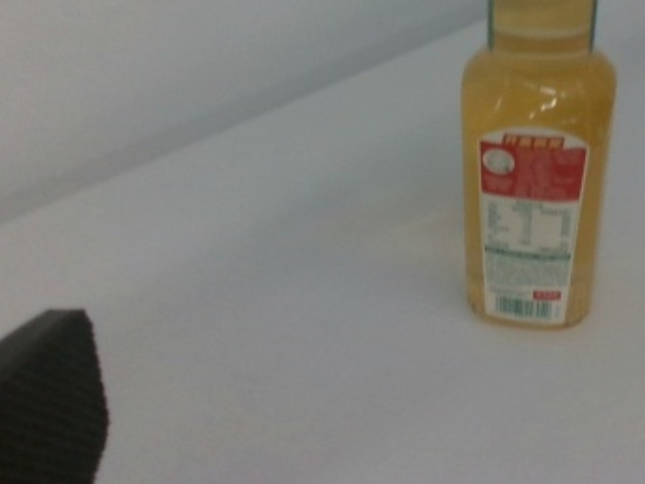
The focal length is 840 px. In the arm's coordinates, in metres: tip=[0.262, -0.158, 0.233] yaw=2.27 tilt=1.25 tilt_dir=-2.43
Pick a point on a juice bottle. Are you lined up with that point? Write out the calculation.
Juice bottle: pixel (539, 149)
Spot straight below the gripper: below the image
Offset right in the image ≈ 0.047 m
Offset up in the image ≈ 0.175 m
Image right, in the arm's axes = (cos(yaw), sin(yaw)) = (cos(2.27), sin(2.27)) = (-0.644, 0.765)
Image up, in the arm's axes = (-sin(yaw), cos(yaw)) = (-0.765, -0.644)
Move = offset right × image right + offset up × image up = 0.047 × (-0.644, 0.765) + 0.175 × (-0.765, -0.644) = (-0.164, -0.077) m
Goal = tip + move = (0.262, -0.158) + (-0.164, -0.077) = (0.098, -0.235) m
Length of the move = √((-0.164)² + (-0.077)²) = 0.181 m
Lined up (within 0.02 m)? 0.181 ≥ 0.02, so no
